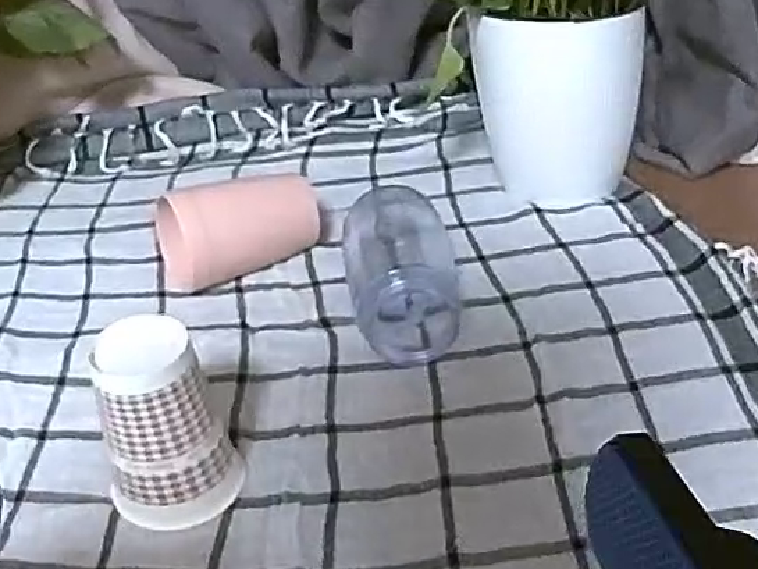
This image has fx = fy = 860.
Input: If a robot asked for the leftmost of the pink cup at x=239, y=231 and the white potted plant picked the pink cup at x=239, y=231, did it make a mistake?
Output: no
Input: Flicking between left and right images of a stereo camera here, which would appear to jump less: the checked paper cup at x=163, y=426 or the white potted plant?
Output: the white potted plant
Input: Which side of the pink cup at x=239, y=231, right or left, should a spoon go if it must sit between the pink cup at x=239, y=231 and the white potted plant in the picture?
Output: right
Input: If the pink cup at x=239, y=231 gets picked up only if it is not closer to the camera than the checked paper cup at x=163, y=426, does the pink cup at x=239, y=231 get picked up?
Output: yes
